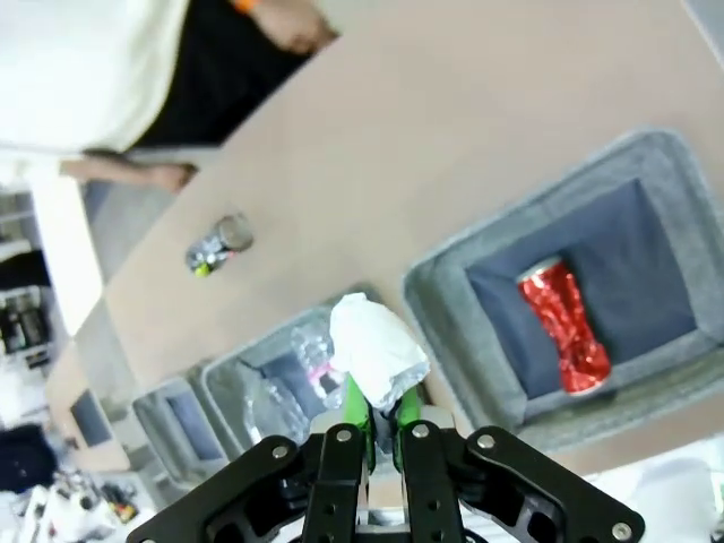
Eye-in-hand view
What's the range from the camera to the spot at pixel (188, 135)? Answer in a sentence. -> The spot at pixel (188, 135) lies at roughly 62.6 centimetres from the camera.
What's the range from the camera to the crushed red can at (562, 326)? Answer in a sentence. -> The crushed red can at (562, 326) lies at roughly 34.4 centimetres from the camera.
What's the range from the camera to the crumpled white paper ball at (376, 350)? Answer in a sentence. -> The crumpled white paper ball at (376, 350) lies at roughly 12.5 centimetres from the camera.
